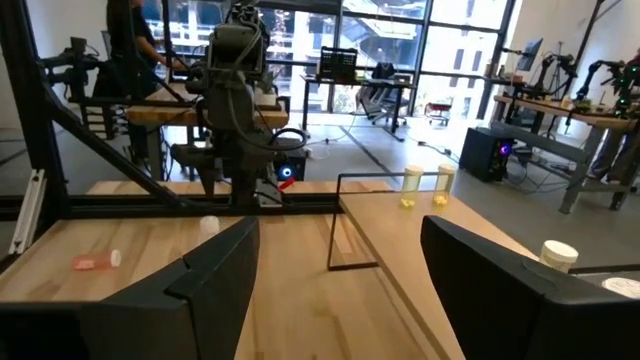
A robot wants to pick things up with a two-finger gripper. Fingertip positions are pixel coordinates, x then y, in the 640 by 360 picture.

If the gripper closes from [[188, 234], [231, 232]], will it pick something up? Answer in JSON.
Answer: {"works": true}

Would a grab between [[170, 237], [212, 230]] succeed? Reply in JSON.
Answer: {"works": false, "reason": "finger_hits_object"}

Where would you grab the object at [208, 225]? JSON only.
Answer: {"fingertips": [[191, 237], [227, 230]]}

